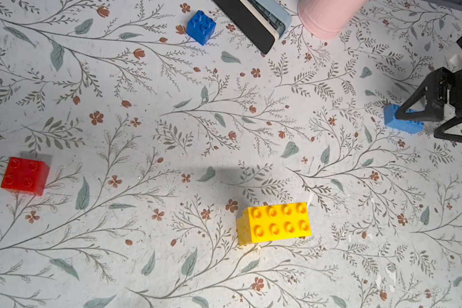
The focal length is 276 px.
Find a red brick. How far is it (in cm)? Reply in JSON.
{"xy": [26, 176], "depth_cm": 28.3}
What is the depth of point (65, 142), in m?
0.323
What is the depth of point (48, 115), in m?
0.327
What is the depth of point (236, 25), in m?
0.440
